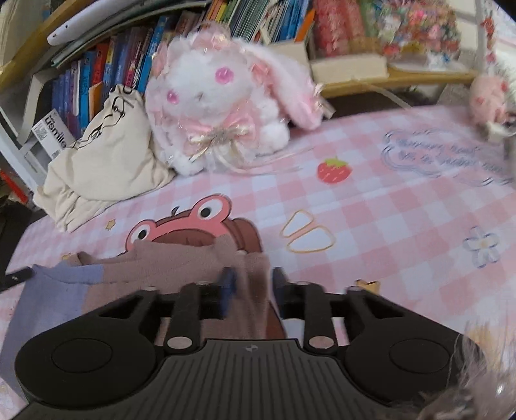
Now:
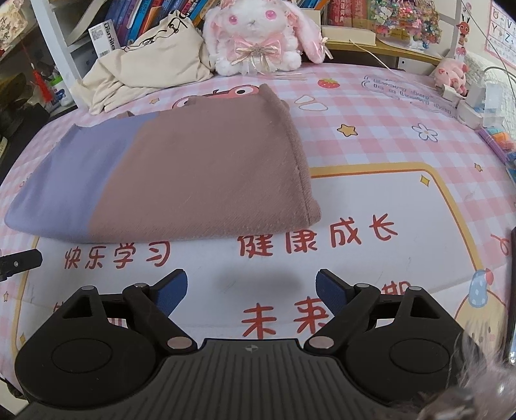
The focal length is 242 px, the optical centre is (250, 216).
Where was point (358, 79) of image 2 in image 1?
[376, 146]
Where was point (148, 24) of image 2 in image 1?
[94, 108]
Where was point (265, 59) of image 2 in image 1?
[235, 145]
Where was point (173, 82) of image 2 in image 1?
[128, 193]
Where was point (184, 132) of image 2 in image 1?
hidden
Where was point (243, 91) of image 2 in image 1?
[209, 211]
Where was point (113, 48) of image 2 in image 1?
[63, 147]
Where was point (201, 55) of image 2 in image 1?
[154, 149]
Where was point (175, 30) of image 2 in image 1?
[121, 113]
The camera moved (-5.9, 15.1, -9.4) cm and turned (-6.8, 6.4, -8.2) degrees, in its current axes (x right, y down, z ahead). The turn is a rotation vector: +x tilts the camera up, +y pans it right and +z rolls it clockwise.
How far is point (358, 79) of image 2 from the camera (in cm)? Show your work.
Match in image 1: (376, 146)
Lens distortion: too large to triangulate
Estimated depth ≈ 34.7 cm
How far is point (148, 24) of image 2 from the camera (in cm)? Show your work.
Match in image 1: (94, 108)
Lens distortion: too large to triangulate
Estimated depth ≈ 37.4 cm
